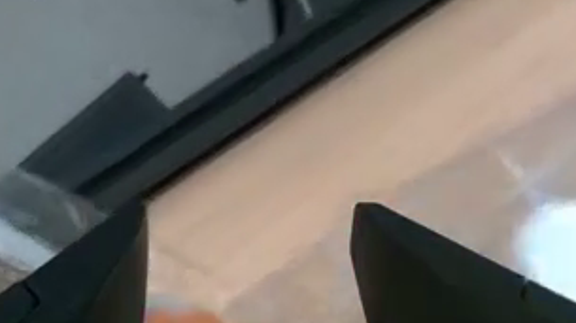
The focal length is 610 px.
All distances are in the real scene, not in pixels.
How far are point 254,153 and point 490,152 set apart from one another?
0.083 m

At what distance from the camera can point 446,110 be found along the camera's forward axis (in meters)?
0.235

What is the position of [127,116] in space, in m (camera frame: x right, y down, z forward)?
(-0.161, -0.045, 0.595)

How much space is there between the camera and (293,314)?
21.1 centimetres

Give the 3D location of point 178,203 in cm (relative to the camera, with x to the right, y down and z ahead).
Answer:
(-4.1, 1.5, 22.6)

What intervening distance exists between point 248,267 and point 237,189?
1.13 inches

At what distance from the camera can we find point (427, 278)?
3.27 inches

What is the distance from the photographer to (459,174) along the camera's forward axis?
22.6cm

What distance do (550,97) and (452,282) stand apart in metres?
0.177

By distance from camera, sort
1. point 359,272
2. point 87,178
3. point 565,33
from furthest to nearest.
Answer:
point 565,33 → point 87,178 → point 359,272

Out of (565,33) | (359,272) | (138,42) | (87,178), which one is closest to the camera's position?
(359,272)

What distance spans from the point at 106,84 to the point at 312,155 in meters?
1.010

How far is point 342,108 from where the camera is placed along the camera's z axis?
237 millimetres

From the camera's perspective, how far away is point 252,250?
21.9cm

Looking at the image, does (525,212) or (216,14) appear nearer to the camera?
(525,212)

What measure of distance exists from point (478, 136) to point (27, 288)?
0.190 meters

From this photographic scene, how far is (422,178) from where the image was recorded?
0.226 metres

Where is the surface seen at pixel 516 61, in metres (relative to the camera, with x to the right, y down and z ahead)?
(0.084, -0.038, 0.241)

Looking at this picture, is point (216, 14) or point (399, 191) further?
point (216, 14)

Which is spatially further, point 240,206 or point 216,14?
point 216,14

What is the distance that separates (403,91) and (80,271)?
18.1 cm

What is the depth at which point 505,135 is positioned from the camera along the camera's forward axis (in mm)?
231

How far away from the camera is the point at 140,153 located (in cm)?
21.8
